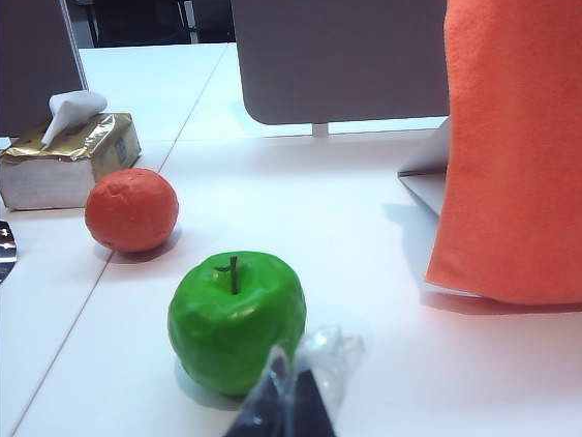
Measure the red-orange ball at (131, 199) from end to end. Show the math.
Physical span ≈ 6.8 cm
Endpoints: (131, 169), (131, 251)
Span in the image = 251 - 169 = 82 px
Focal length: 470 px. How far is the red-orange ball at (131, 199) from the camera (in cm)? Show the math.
Distance from the camera = focal length · physical span / span in the image = 470 · 6.8 / 82 = 39.0 cm
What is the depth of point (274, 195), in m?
0.505
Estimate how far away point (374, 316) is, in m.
0.338
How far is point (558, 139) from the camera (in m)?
0.295
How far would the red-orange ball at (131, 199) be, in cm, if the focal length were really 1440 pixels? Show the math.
Distance from the camera = focal length · physical span / span in the image = 1440 · 6.8 / 82 = 119.4 cm
